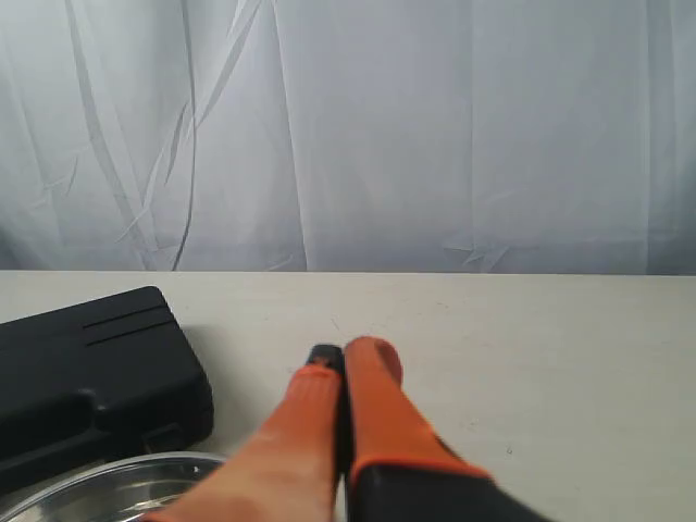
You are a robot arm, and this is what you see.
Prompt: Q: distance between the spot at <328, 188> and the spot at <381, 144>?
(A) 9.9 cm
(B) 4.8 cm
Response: A

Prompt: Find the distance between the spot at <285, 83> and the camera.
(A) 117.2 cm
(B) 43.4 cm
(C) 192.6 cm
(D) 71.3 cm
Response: D

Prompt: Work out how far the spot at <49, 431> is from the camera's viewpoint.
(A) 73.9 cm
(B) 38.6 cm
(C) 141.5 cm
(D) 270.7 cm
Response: B

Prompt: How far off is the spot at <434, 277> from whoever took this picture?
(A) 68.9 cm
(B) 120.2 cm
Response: A

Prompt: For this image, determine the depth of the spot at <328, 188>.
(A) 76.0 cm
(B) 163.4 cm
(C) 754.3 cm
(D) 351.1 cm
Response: A

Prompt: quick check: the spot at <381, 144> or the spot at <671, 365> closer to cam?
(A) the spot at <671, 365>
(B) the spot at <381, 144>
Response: A

